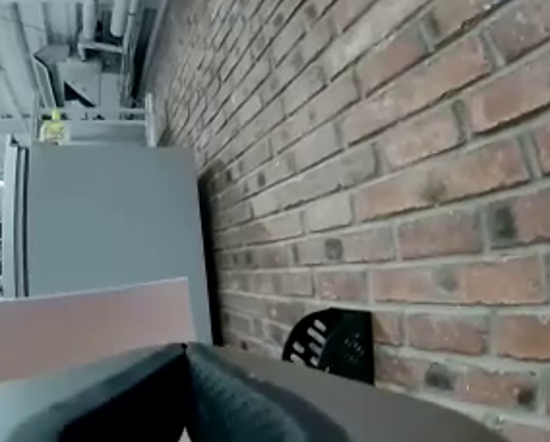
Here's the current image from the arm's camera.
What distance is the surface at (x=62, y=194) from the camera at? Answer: 0.614m
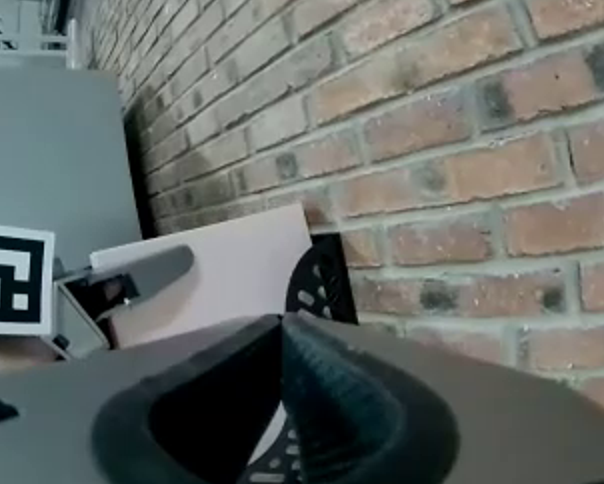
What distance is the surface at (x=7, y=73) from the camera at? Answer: 0.392m
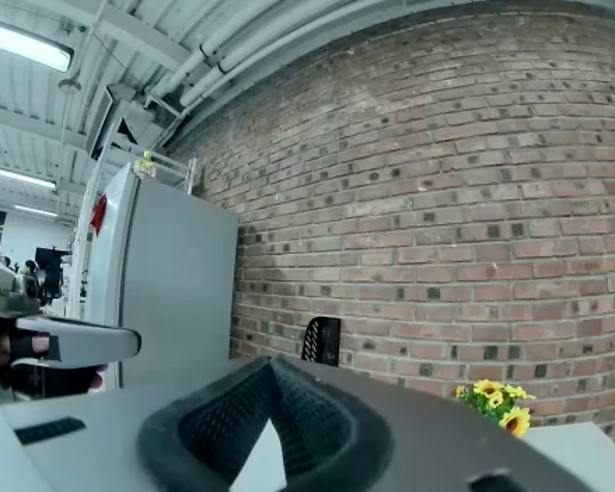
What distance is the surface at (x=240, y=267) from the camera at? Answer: 1.010m
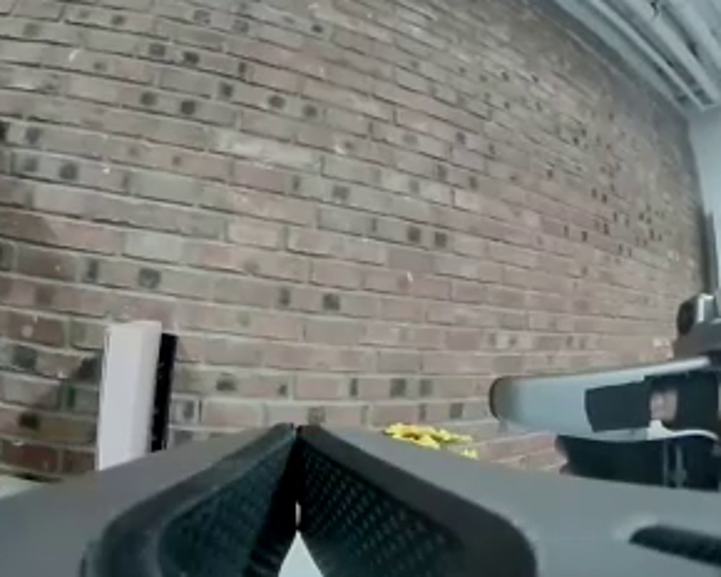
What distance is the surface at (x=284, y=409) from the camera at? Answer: 0.720m
